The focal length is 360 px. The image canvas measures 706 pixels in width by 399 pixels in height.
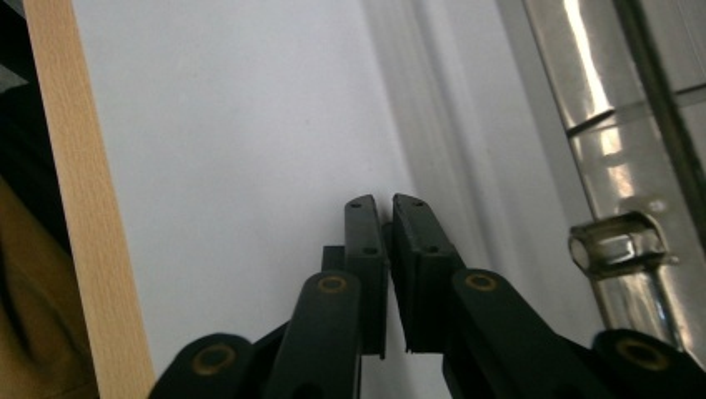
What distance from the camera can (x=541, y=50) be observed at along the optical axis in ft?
0.375

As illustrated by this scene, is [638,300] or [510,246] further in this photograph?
[510,246]

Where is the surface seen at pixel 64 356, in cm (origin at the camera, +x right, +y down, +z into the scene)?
(-12.5, 6.8, 15.6)

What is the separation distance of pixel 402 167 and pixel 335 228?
0.092ft

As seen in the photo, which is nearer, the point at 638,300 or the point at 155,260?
the point at 638,300

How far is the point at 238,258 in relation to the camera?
0.113m

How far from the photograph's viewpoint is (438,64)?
0.378 ft

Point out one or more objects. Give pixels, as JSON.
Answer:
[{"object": "small moulded clear handle", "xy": [620, 241]}]

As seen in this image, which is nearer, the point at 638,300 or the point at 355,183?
the point at 638,300

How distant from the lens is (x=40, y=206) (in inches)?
7.60

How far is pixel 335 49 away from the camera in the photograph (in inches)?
4.59

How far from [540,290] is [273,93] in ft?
0.337

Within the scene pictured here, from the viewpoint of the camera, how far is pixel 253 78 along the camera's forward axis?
117 millimetres

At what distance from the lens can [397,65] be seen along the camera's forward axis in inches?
4.55

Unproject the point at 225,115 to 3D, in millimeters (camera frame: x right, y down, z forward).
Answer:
(-41, -27, 116)

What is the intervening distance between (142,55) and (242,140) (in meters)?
0.045

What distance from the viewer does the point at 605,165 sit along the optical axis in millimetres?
110

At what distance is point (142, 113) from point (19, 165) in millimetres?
136
